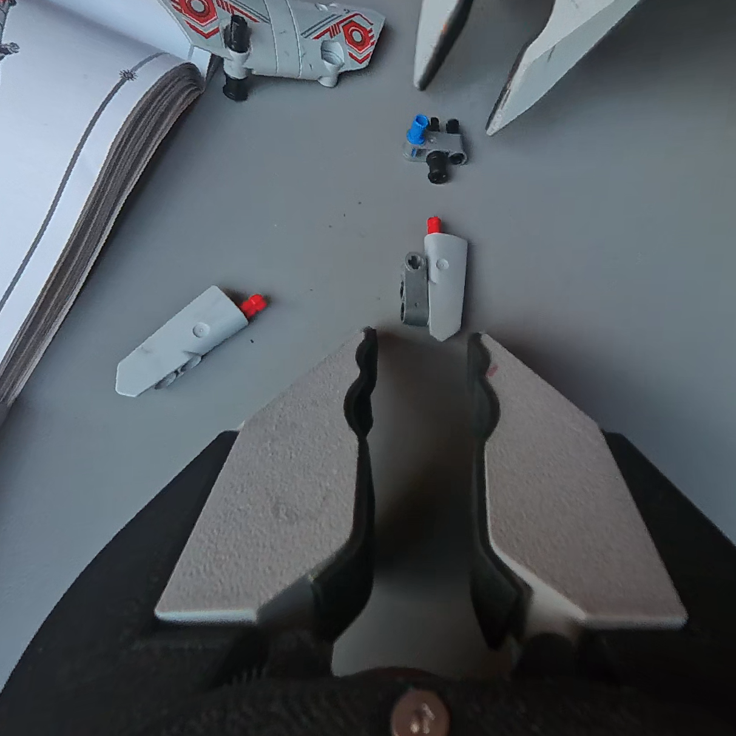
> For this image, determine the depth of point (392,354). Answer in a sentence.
I'd estimate 157 millimeters.
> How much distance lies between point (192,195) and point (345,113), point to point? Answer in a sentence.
It comes to 63 millimeters.
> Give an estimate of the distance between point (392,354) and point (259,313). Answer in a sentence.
I get 43 millimeters.
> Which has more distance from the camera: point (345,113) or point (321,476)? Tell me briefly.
Point (345,113).
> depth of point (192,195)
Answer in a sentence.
The camera is 165 millimeters from point (192,195).
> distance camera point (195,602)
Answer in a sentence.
Its depth is about 67 millimeters.
